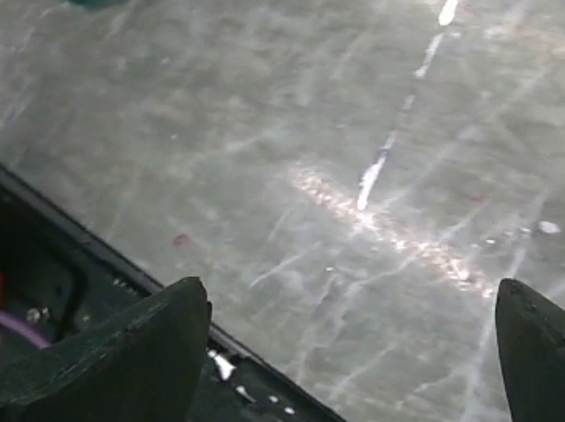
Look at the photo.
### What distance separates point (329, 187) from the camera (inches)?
12.3

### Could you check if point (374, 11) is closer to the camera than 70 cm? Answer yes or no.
Yes.

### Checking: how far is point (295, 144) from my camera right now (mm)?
324

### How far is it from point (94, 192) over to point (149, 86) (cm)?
7.8

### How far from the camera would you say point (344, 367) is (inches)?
12.2

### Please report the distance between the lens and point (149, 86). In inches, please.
14.9

